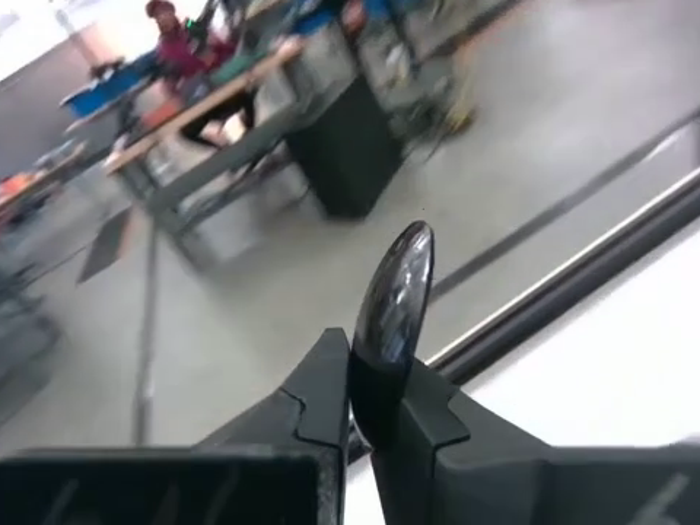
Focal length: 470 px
Operator: Need depth of the black spoon seen at 395,292 from the camera. Reply in plain English.
Robot: From the viewpoint of this photo, the black spoon seen at 395,292 is 0.09 m away.
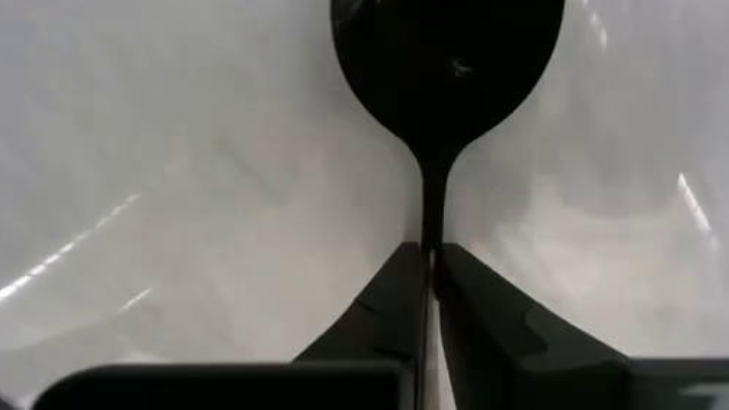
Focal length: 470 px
Operator: Need depth of the surface at 383,102 from the camera. Reply in plain English.
Robot: From the viewpoint of this photo, the surface at 383,102 is 0.09 m away.
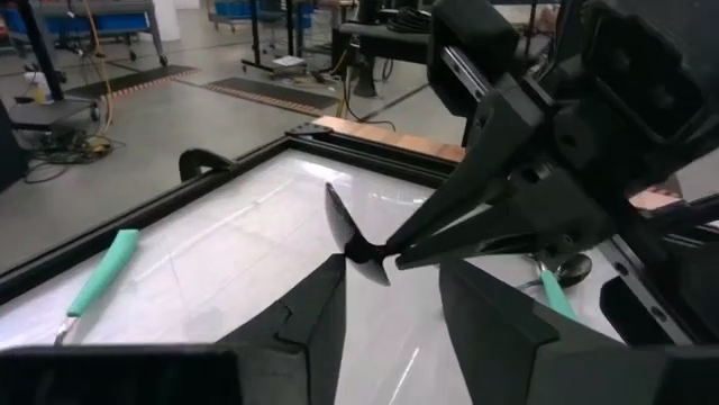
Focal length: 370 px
Operator: Need depth of the surface at 123,176 from the camera. Reply in plain English.
Robot: From the viewpoint of this photo, the surface at 123,176 is 2.26 m away.
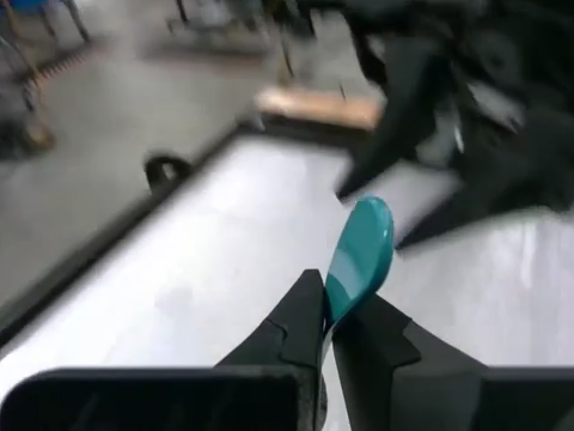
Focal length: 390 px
Operator: Need depth of the surface at 226,325 from the camera. Reply in plain English.
Robot: From the viewpoint of this photo, the surface at 226,325 is 0.37 m away.
